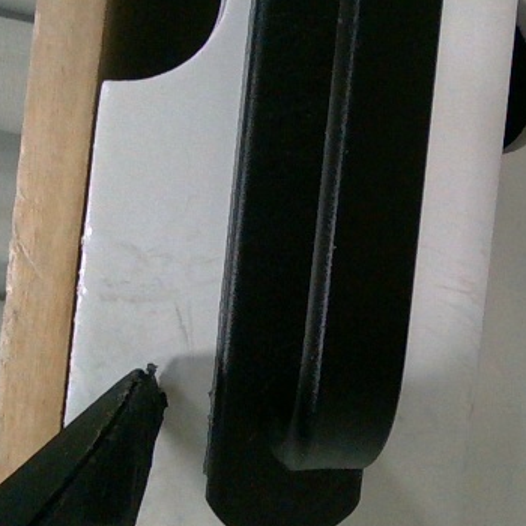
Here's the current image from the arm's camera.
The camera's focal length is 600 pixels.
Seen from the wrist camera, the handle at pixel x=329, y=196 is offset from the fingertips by 0.9 centimeters to the left.
